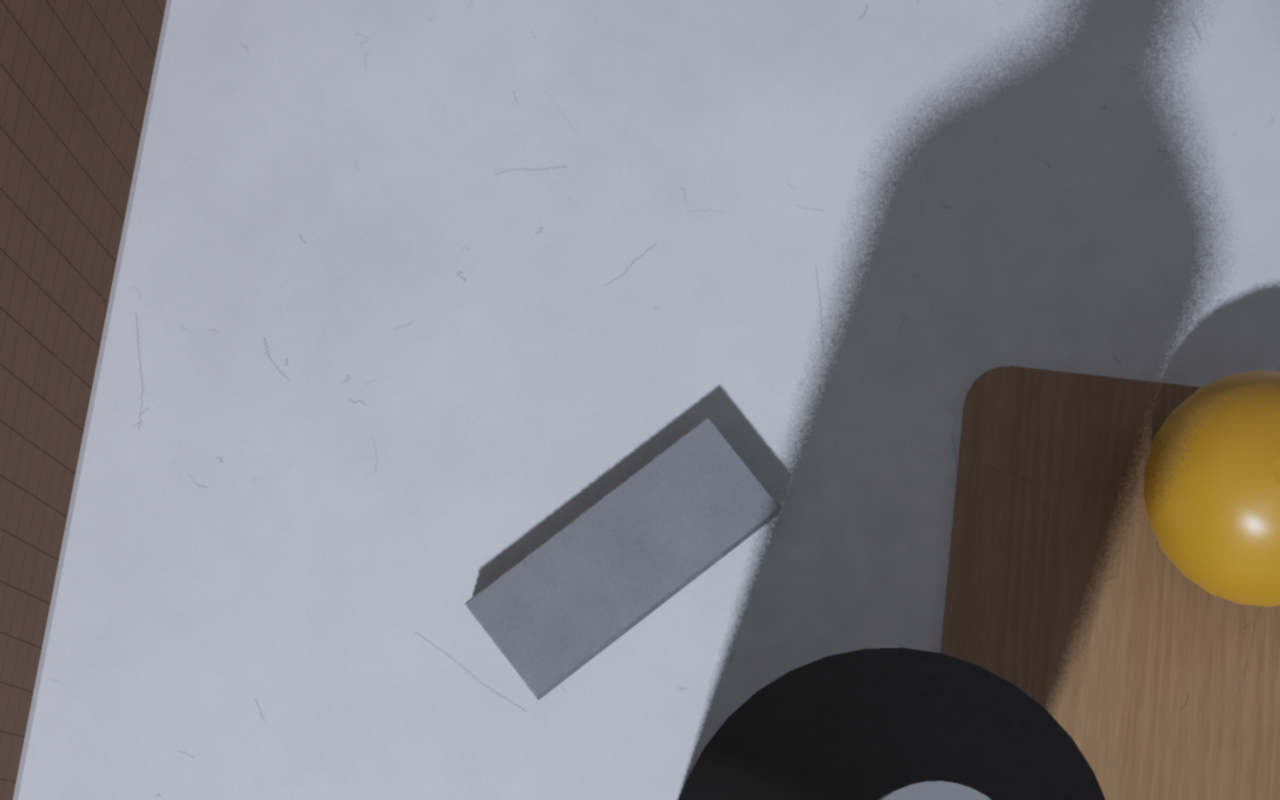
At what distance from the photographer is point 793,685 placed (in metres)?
0.508

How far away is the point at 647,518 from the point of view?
0.738 metres

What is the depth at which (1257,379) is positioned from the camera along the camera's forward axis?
714 millimetres

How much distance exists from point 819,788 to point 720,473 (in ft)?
0.903

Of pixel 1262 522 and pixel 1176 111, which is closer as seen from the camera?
pixel 1262 522

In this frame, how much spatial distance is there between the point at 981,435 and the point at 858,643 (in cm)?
7.0

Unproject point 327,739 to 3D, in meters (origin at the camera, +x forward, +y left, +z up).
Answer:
(0.744, 0.089, -0.096)

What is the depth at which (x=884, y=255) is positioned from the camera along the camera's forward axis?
76.9cm

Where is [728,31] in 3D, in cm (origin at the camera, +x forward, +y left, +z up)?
(78.2, -2.6, 11.0)

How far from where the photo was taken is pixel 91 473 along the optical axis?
758 mm

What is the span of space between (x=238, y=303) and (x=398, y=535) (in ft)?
0.274

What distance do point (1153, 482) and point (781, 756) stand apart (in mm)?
262

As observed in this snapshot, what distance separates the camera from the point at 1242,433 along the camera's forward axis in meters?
0.700

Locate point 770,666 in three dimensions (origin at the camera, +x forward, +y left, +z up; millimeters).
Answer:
(747, -37, -76)

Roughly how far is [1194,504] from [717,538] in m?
0.132

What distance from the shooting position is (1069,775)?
1.635 ft

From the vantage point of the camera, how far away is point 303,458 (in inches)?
29.86

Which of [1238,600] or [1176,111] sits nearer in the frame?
[1238,600]

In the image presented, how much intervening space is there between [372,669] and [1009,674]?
0.596 ft

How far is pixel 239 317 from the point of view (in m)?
0.766

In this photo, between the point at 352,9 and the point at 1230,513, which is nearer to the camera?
the point at 1230,513
